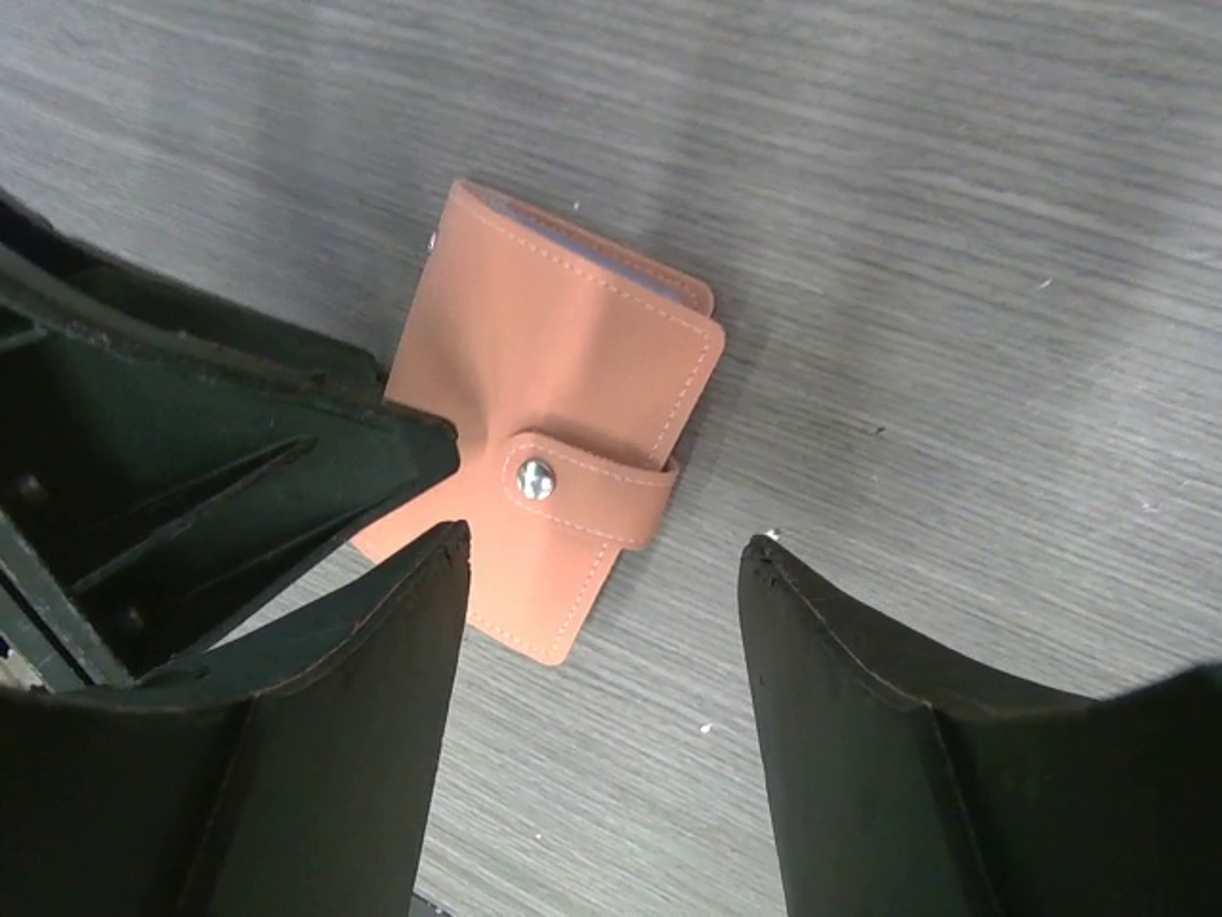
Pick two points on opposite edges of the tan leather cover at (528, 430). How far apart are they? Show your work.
Actual size ~ 7.8 cm
Opposite edges: (391, 381), (675, 483)
Size in the image = sqrt((675 - 391)**2 + (483 - 381)**2) = 302 px
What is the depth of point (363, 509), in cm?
16.2
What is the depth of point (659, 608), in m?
0.206
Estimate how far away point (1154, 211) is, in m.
0.145
